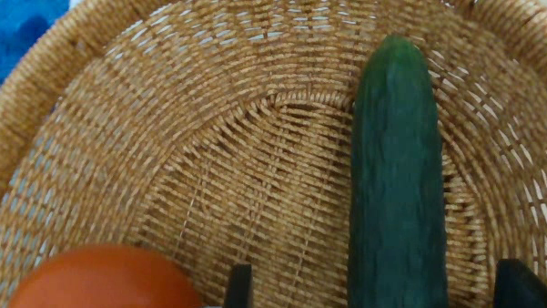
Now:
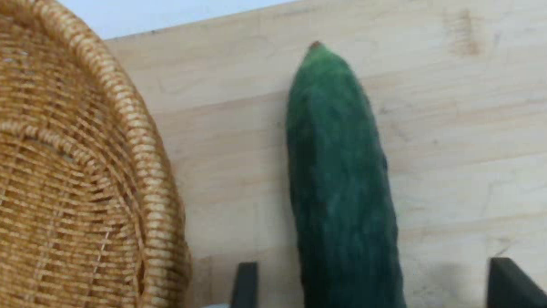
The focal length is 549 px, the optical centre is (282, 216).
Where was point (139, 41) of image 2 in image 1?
hidden
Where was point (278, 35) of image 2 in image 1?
out of view
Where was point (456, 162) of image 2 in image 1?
out of view
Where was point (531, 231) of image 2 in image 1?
out of view
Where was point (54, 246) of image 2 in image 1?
hidden
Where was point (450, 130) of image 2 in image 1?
out of view
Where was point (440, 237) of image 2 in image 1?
out of view
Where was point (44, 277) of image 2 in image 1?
hidden
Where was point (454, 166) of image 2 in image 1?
out of view
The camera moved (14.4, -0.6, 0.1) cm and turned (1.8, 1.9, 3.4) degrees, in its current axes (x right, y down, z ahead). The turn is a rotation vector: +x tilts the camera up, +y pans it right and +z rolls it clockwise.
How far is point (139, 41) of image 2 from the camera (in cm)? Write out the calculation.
In image 1: hidden, so can't triangulate
Estimated depth ≈ 26.9 cm
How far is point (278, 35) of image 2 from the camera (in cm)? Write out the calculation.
In image 1: out of view, so can't triangulate
Estimated depth ≈ 25.5 cm
